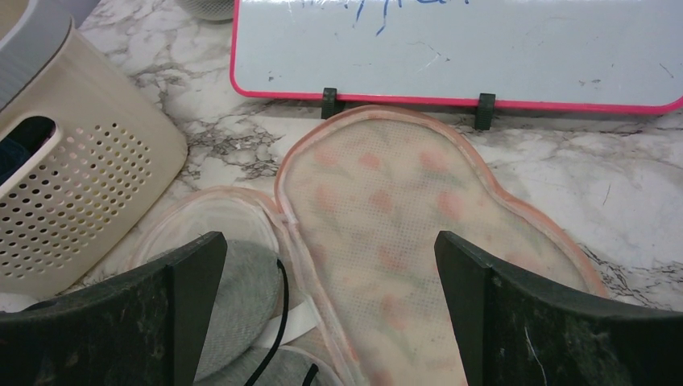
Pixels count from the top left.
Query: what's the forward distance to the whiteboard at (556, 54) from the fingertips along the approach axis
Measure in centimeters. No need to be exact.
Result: 19 cm
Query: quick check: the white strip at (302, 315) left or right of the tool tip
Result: left
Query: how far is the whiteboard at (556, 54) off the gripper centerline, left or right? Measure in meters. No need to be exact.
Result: right 0.18 m
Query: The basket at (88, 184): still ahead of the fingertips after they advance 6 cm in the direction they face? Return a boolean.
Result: true
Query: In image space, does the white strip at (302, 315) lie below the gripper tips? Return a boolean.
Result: true
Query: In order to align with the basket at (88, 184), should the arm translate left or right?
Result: left
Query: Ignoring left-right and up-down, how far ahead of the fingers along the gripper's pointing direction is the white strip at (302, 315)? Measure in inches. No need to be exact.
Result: 1 in
